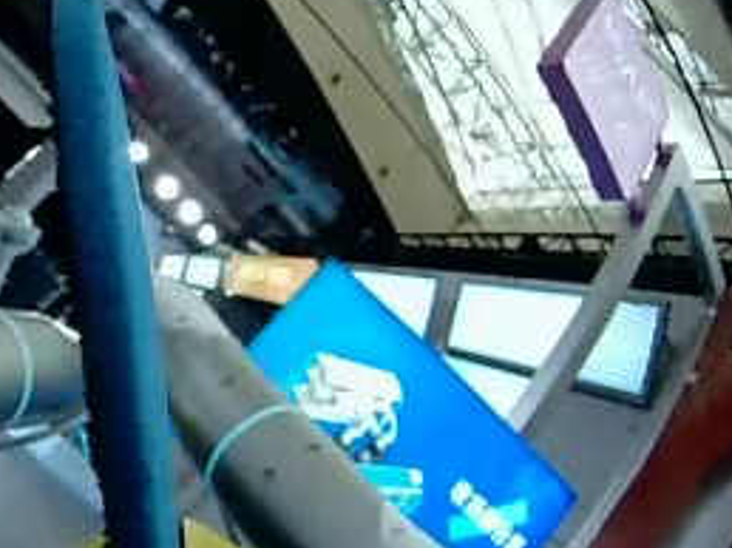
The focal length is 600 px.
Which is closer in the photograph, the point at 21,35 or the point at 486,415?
the point at 486,415

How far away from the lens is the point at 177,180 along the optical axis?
19.816 feet

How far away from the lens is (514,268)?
517.0 cm

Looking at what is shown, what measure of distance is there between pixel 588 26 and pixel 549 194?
3.400 m

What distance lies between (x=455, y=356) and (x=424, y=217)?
2.997m

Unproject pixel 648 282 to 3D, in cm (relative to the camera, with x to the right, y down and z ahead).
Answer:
(196.4, 4.1, 379.0)

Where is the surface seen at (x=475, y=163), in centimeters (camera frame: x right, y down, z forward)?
(108.9, -103.7, 568.2)

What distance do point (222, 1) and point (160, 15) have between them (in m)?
0.686

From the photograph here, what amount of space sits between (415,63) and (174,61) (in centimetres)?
249.9

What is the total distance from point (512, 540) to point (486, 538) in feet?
0.282

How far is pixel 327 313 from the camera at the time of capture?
1628 mm

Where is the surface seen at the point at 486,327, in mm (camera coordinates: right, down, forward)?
(766, 322, 3706)

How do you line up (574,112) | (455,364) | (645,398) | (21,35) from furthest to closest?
1. (21,35)
2. (455,364)
3. (645,398)
4. (574,112)

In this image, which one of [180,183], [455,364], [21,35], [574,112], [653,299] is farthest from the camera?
[180,183]

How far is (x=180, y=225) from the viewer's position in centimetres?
615.2

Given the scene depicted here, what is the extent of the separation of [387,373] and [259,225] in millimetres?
5132

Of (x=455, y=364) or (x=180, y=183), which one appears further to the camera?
(x=180, y=183)

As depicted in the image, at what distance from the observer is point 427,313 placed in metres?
4.187

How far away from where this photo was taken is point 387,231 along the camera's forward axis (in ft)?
22.794

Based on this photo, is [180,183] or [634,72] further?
[180,183]

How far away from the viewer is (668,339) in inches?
110.84

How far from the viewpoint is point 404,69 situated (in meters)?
5.578

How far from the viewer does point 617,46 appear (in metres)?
2.062
